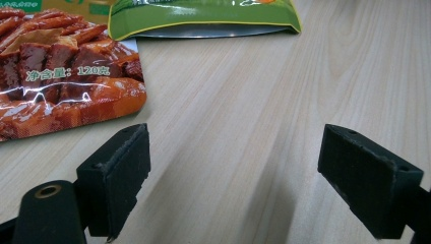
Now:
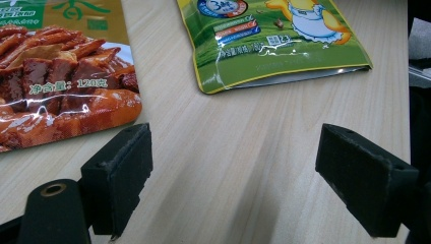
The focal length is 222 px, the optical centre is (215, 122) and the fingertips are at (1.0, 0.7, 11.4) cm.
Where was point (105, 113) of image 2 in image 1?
[107, 103]
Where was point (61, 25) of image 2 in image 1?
[61, 9]
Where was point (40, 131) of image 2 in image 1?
[37, 121]
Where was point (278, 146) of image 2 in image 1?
[292, 141]
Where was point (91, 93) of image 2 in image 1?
[93, 81]
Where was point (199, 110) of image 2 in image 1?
[208, 101]
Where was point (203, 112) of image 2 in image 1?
[212, 103]
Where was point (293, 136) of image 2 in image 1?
[309, 131]
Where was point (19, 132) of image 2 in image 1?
[15, 122]
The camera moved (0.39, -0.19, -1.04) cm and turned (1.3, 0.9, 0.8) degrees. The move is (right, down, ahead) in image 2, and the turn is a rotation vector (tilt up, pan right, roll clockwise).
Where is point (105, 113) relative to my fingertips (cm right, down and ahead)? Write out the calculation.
In image 1: (107, 103)
Lens distortion: small
With the camera's turn undone = (107, 103) rotated by (-1.3, -0.9, -0.8) degrees = (103, 109)
Disparity in y = 109 - 113 = -4 px, too small to triangulate
Depth by eye ≈ 13.6 cm
Right of the camera = (x - centre x) × depth / focal length = (105 - 215) × 13.6 / 222 = -6.7 cm
Down from the camera = (y - centre y) × depth / focal length = (113 - 122) × 13.6 / 222 = -0.6 cm
From the fingertips = (right, down, depth) - fingertips = (-6.7, -0.6, 13.6) - (1.0, 0.7, 11.4) = (-7.7, -1.3, 2.2) cm
Between the fingers? no
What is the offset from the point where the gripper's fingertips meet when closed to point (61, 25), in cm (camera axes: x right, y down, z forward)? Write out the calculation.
In image 1: (61, 9)
Lens distortion: small
With the camera's turn undone = (61, 9) rotated by (-1.3, -0.9, -0.8) degrees = (56, 16)
Disparity in y = 16 - 25 = -9 px, too small to triangulate
Depth by eye ≈ 16.9 cm
Right of the camera ≈ -11.9 cm
Down from the camera ≈ -7.4 cm
From the fingertips = (right, down, depth) - fingertips = (-11.9, -7.4, 16.9) - (1.0, 0.7, 11.4) = (-12.9, -8.1, 5.5) cm
Between the fingers? no
